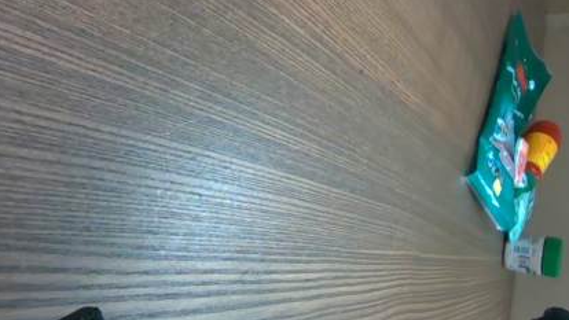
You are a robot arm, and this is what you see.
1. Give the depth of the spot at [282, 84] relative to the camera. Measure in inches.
9 inches.
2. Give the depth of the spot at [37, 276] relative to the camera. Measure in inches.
6 inches.
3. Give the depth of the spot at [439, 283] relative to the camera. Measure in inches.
18 inches.
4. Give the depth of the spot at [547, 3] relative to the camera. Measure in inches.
33 inches.
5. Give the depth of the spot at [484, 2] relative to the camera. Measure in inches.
20 inches.
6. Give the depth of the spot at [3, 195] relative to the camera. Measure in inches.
5 inches.
